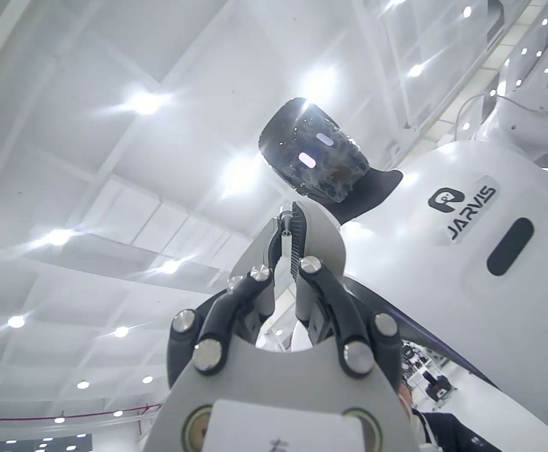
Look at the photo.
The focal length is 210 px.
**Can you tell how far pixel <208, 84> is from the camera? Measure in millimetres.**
2845

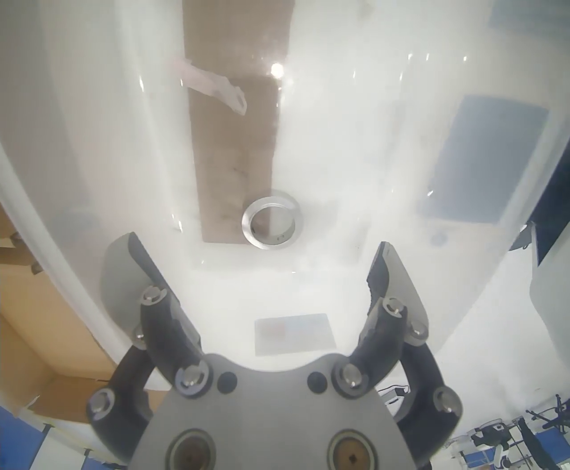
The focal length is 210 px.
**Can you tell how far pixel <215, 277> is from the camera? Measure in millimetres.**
220

